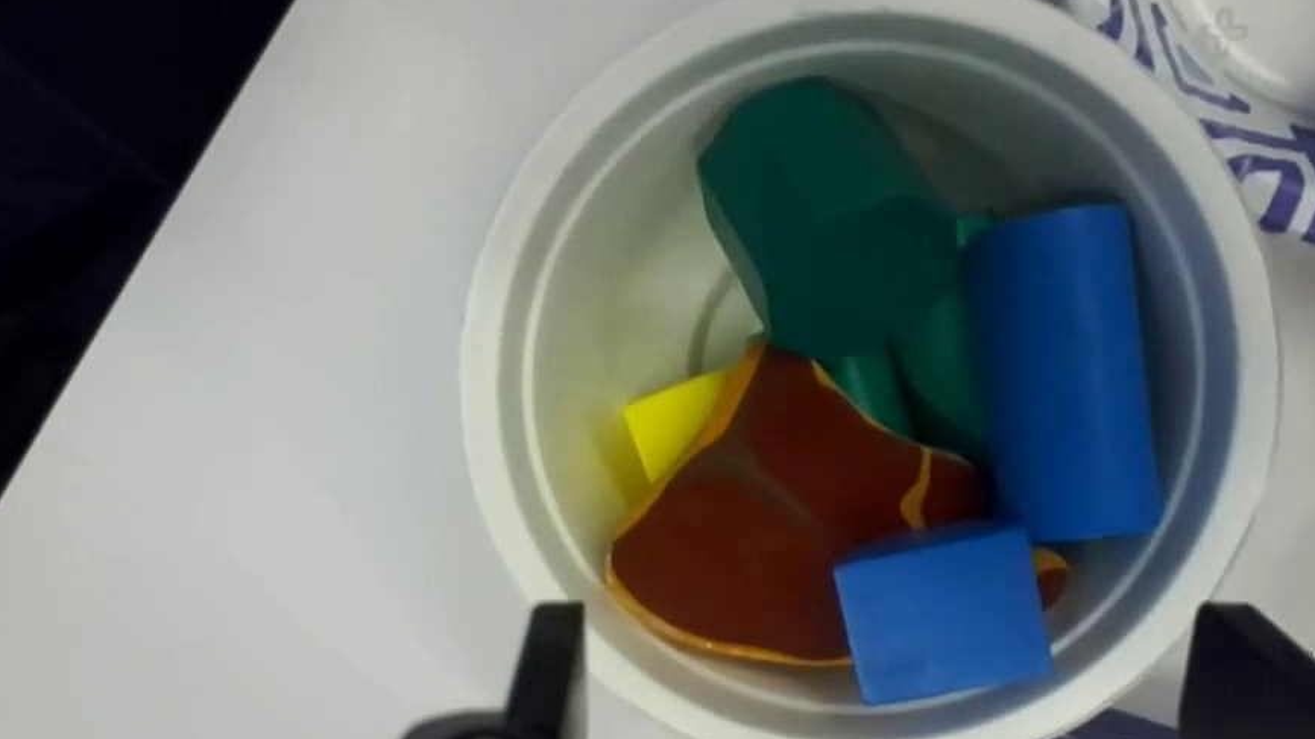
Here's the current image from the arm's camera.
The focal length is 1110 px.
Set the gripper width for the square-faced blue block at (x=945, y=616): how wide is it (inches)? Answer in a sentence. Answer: The estimated width of the square-faced blue block at (x=945, y=616) is 1.5 inches.
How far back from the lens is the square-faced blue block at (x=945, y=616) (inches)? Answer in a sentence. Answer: By my estimate, the square-faced blue block at (x=945, y=616) is 8.8 inches from the camera.
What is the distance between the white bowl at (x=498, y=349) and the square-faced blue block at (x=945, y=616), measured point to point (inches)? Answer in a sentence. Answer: The Euclidean distance from the white bowl at (x=498, y=349) to the square-faced blue block at (x=945, y=616) measures 4.1 inches.
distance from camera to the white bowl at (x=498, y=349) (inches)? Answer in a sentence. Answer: The estimated depth of the white bowl at (x=498, y=349) from the camera is 8.7 inches.
